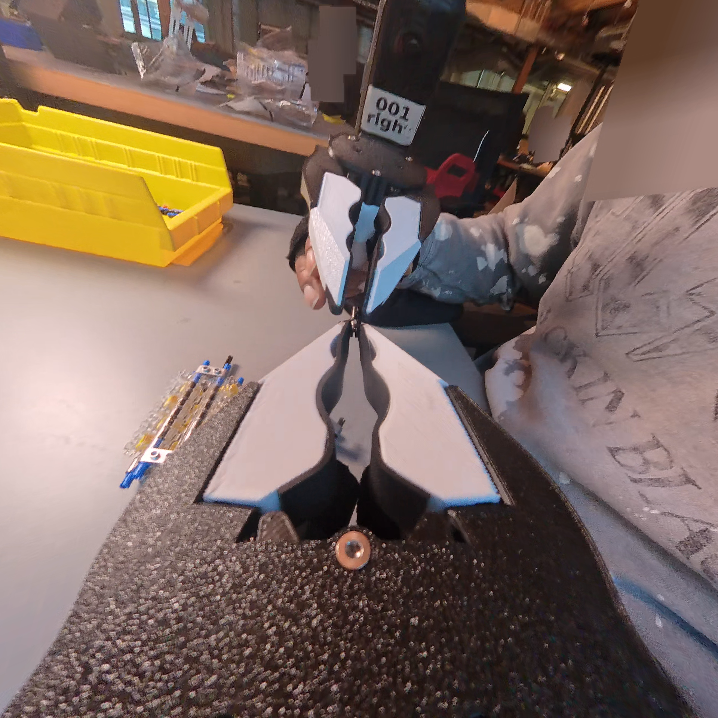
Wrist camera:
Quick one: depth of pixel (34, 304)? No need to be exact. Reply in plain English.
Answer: About 274 millimetres from the camera.
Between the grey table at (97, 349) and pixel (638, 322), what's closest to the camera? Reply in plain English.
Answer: Closer: pixel (638, 322)
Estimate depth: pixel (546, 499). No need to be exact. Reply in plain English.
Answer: 64 millimetres.
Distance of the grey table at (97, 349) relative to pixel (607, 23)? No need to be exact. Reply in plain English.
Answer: roughly 7892 millimetres
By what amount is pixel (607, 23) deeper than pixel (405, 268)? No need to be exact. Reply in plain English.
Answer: About 4471 millimetres.
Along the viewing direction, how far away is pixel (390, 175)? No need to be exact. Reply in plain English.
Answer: Estimated at 202 millimetres.
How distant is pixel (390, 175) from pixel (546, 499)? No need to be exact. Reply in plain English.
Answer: About 207 millimetres apart.
